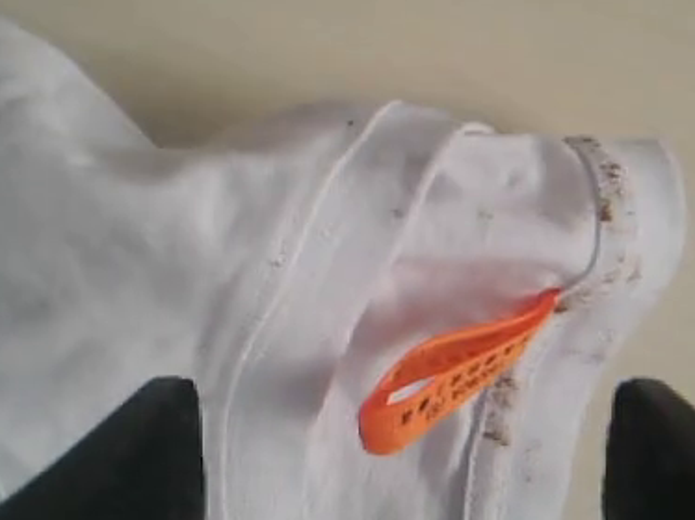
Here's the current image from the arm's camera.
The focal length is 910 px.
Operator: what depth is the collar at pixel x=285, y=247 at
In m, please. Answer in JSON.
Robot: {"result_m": 0.180}
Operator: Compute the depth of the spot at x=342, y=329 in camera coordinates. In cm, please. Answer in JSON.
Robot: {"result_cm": 19.2}
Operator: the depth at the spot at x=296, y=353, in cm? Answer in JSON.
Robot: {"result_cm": 19.4}
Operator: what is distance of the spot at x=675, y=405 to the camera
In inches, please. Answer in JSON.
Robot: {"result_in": 4.2}
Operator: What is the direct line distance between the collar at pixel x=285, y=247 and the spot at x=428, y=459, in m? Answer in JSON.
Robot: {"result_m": 0.073}
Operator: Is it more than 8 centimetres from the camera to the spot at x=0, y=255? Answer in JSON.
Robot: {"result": true}
